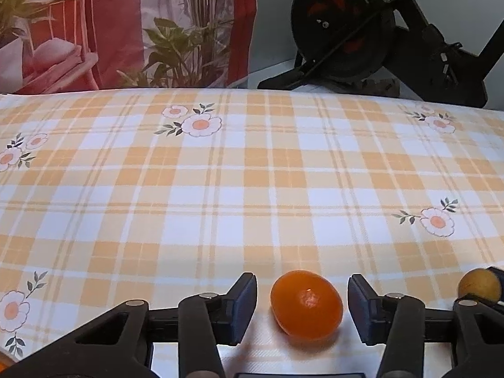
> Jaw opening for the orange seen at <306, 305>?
About 1.3 in
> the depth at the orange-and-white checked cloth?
About 8.5 in
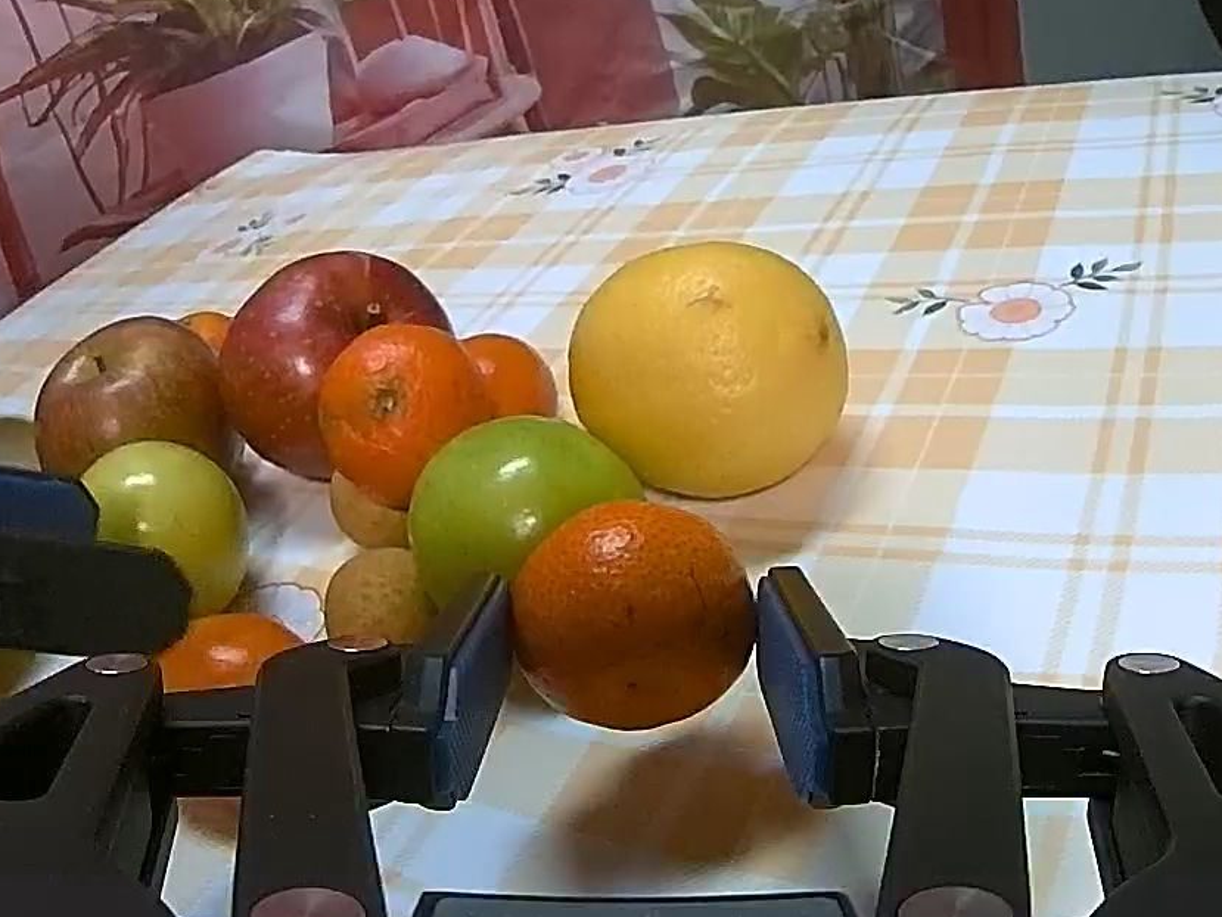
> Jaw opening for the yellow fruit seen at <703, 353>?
About 2.3 in
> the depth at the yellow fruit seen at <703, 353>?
About 8.4 in
